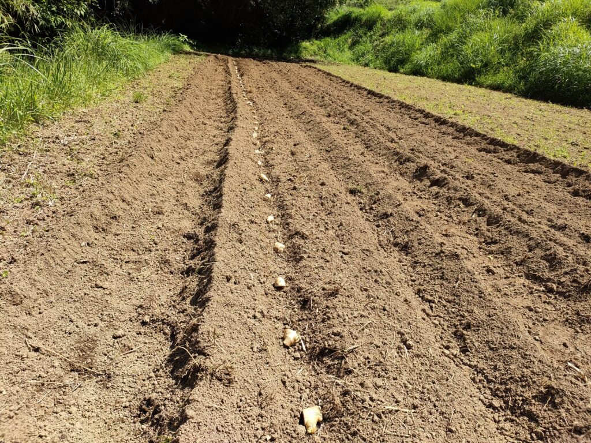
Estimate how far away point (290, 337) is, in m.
2.217
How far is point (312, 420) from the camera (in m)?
1.783
